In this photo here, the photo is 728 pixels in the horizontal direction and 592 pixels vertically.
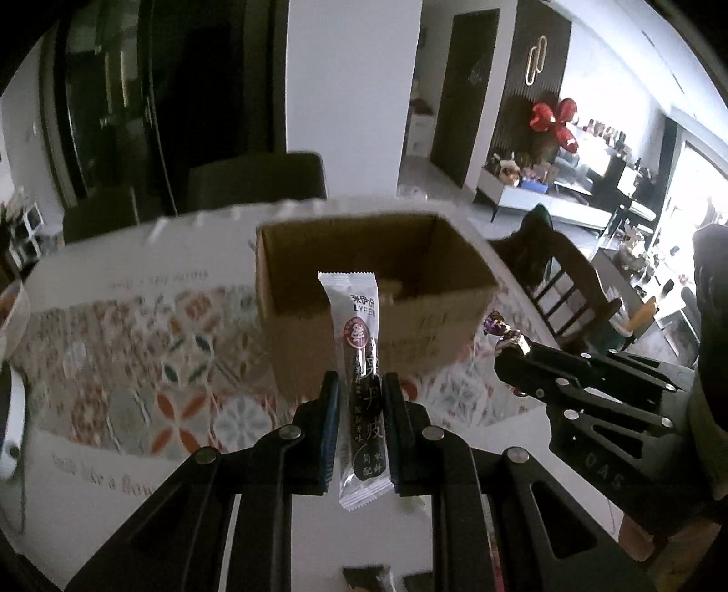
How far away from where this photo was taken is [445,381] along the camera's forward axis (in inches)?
13.70

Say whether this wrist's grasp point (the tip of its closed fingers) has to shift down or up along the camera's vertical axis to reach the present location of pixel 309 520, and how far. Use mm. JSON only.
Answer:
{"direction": "down", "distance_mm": 180}

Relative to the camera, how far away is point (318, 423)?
8.5 cm

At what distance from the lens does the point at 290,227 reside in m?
0.300

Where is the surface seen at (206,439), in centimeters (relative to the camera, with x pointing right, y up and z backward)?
(-18.1, -15.2, -26.7)

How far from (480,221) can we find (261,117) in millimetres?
1871

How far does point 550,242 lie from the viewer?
0.574 m

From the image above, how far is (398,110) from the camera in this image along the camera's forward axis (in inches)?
43.57

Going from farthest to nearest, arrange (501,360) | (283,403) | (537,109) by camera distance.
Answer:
1. (537,109)
2. (283,403)
3. (501,360)

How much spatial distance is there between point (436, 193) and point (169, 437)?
2727 mm

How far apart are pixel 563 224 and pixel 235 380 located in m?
3.414

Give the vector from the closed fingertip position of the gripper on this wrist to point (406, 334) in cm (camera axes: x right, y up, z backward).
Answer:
(4.4, 1.2, -13.1)

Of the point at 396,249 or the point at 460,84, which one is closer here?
the point at 396,249

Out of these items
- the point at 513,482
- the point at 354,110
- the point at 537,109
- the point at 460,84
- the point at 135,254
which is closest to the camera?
the point at 513,482

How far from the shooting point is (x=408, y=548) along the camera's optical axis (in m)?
0.207

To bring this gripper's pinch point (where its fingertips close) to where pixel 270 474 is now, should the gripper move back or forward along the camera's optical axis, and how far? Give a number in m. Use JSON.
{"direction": "back", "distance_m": 0.068}

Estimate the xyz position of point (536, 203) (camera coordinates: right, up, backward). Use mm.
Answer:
(1574, 955, -2020)

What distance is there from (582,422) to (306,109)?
1.397 metres

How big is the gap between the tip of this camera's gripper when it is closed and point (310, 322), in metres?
0.093

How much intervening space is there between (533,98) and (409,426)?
112.22 inches

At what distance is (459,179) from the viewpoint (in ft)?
8.626

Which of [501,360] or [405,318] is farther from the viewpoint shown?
[405,318]

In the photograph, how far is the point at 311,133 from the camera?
44.49 inches

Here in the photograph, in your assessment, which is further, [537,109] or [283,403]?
[537,109]

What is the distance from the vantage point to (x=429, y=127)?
9.391 feet

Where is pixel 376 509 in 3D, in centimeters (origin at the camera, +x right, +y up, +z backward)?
(1.7, -20.7, -23.7)

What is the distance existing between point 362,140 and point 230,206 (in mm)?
895
